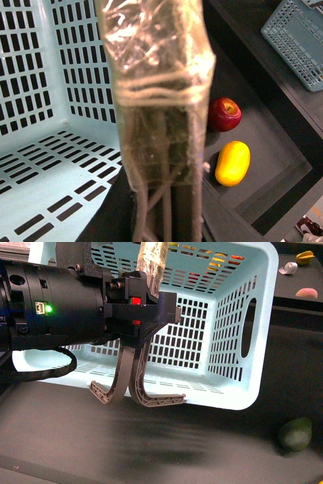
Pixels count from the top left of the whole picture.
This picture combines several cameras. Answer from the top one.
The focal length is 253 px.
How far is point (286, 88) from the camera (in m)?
0.703
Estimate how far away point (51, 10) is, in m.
0.316
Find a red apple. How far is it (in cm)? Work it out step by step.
Pixel: (224, 114)
Endpoints: (224, 97), (224, 132)
Size in the image = 132 − 97 = 35 px
True size ≈ 8.2 cm
Depth = focal length × true size / size in the image = 253 × 8.2 / 35 = 59.3 cm
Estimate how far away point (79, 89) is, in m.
0.333
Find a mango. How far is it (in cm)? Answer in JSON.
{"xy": [232, 163], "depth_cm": 52.5}
